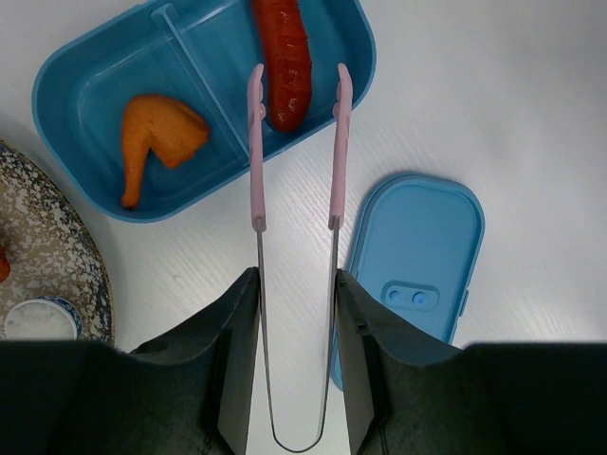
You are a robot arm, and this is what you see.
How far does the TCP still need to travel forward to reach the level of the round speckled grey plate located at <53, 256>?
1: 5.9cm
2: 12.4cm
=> 1: 5.9cm
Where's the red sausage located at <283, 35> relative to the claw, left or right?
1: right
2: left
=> 2: left
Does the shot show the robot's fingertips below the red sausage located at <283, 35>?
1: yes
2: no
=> 1: yes
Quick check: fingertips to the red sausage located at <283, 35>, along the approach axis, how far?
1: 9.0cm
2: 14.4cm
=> 2: 14.4cm
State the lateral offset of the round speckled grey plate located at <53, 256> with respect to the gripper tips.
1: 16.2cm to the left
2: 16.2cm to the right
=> 1: 16.2cm to the left
